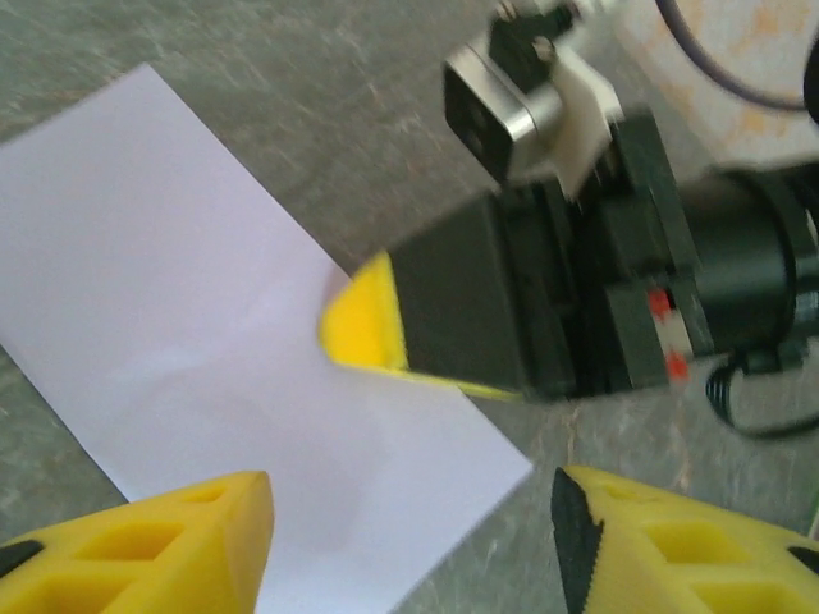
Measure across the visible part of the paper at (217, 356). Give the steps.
Actual size ≈ 11.5 cm
Opposite edges: (102, 467), (325, 254)
Size in the image = sqrt((325 - 102)^2 + (467 - 254)^2) = 308 px
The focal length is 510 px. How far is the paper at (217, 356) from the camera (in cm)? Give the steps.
Depth = focal length * actual size / size in the image = 510 * 11.5 / 308 = 19.0 cm
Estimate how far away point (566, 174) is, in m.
0.169
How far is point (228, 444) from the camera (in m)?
0.175
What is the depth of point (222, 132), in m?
0.235
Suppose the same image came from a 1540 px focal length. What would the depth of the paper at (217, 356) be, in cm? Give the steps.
Depth = focal length * actual size / size in the image = 1540 * 11.5 / 308 = 57.5 cm
